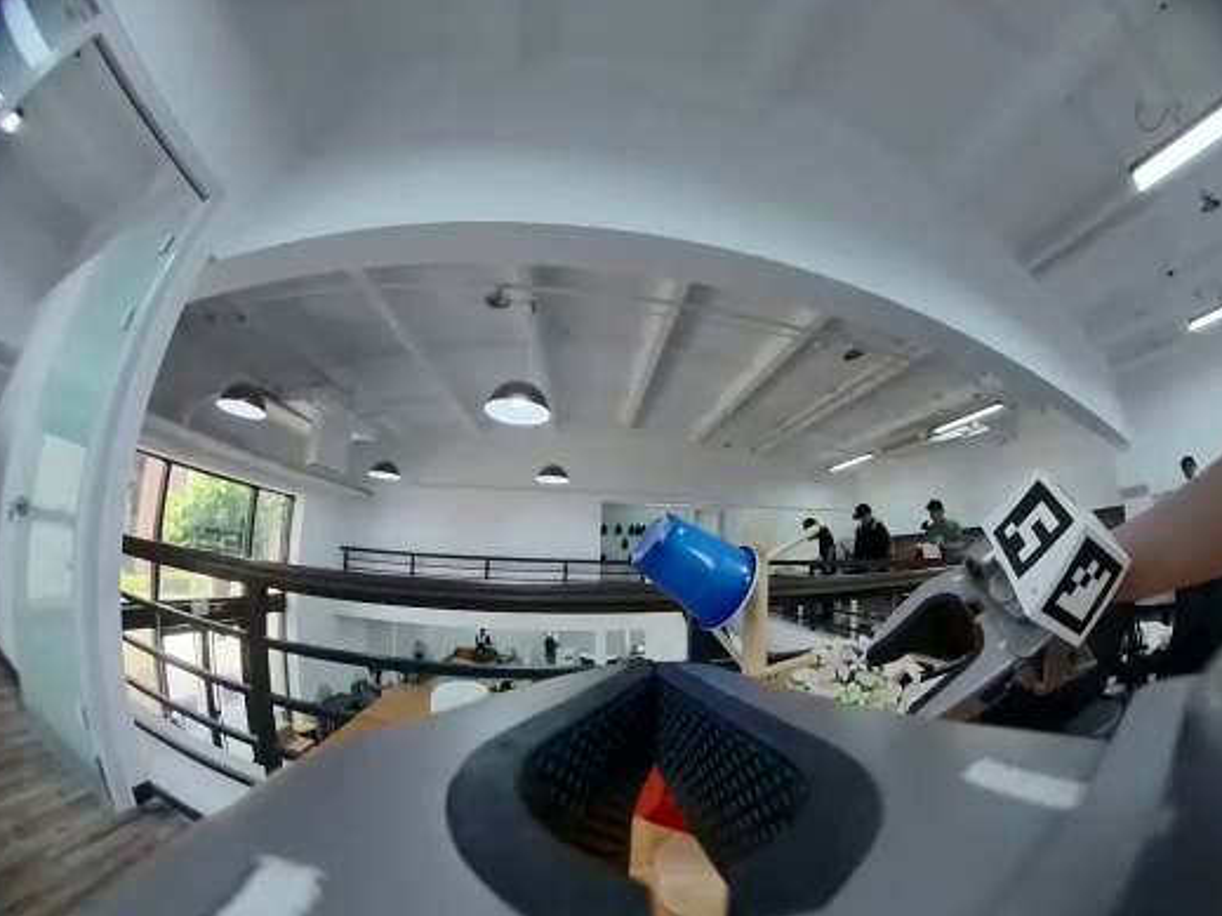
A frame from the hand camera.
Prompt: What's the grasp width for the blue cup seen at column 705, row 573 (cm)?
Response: 5.4 centimeters.

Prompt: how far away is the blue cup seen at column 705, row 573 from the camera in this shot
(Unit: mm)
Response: 240 millimeters.

